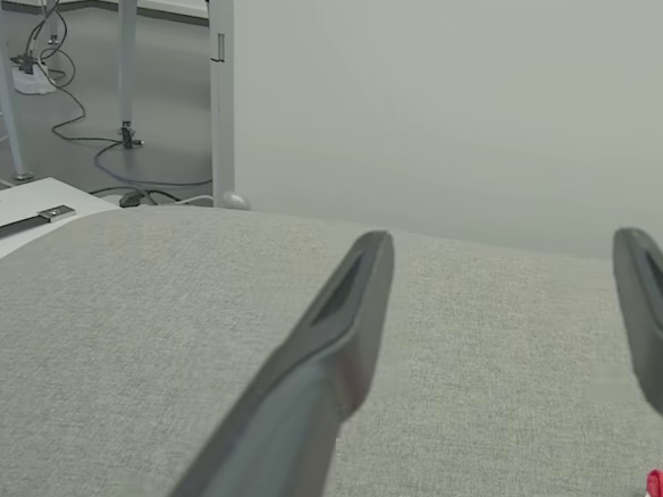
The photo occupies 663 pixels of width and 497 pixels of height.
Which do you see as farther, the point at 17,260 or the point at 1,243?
the point at 1,243

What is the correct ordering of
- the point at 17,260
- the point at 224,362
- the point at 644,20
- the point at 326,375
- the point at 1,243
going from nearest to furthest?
the point at 326,375 < the point at 224,362 < the point at 17,260 < the point at 644,20 < the point at 1,243

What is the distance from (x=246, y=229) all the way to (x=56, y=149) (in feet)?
3.55

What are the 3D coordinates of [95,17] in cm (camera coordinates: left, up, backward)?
(97.7, 98.6, -258.9)

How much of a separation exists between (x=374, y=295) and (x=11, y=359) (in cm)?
29.0

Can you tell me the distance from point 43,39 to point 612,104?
1741mm

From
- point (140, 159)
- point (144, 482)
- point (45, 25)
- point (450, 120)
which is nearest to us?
point (144, 482)

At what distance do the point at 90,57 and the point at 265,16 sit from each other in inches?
63.68

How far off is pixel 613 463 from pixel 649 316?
8.61 inches

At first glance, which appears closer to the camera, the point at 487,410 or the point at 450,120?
the point at 487,410

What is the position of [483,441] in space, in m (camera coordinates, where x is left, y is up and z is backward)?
(-0.073, -0.096, -0.269)

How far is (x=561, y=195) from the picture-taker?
2.043 feet

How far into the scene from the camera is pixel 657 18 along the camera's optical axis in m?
0.50

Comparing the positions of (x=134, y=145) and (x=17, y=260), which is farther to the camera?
(x=134, y=145)

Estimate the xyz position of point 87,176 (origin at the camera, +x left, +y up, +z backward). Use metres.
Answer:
(0.480, 0.151, -1.273)

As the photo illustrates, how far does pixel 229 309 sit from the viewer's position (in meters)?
0.36

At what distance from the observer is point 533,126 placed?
59.4 centimetres

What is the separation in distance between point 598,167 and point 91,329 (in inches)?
20.33

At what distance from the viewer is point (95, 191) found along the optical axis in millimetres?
1192

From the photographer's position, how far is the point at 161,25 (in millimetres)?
2686

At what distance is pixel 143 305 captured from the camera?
14.45 inches

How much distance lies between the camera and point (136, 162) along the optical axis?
1.34 meters

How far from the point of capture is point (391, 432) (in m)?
0.28
